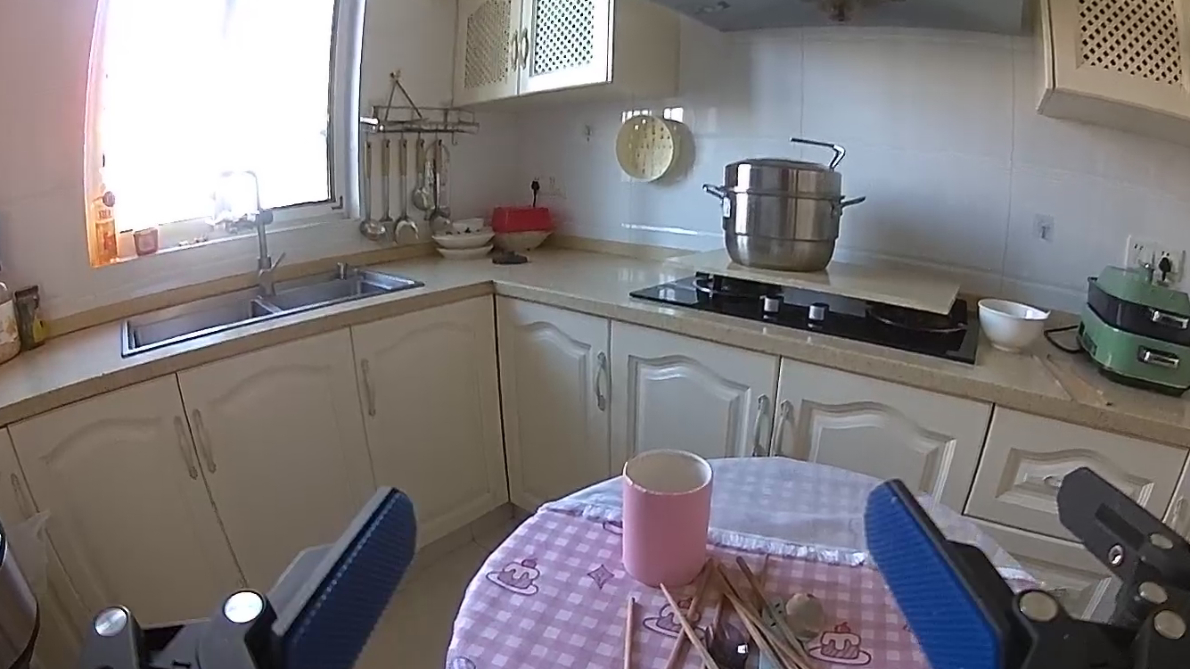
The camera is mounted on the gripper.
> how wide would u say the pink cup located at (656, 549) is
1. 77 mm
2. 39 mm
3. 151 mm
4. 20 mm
1. 77 mm
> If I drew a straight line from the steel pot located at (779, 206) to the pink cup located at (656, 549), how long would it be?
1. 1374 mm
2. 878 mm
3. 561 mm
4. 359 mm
2. 878 mm
